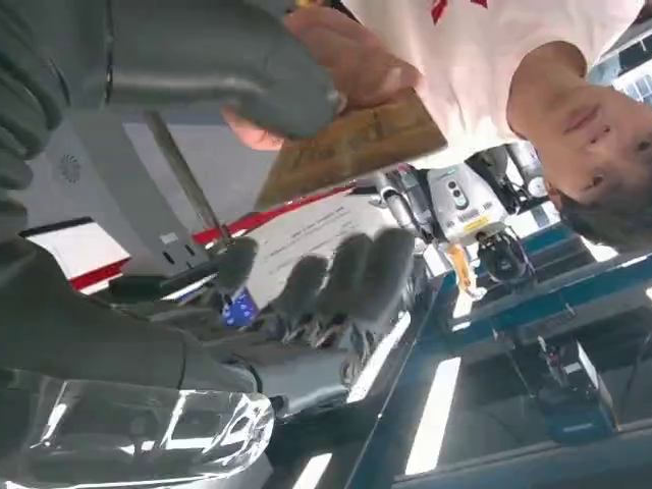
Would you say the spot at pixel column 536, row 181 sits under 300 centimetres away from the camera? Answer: yes
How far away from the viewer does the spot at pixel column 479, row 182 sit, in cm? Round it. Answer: 186 centimetres
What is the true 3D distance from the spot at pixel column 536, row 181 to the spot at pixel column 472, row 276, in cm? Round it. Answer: 48 centimetres
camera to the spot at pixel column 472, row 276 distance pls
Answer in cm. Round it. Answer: 198 centimetres
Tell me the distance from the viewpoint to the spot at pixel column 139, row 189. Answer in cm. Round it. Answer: 143 centimetres
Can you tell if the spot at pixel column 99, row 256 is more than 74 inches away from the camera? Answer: yes
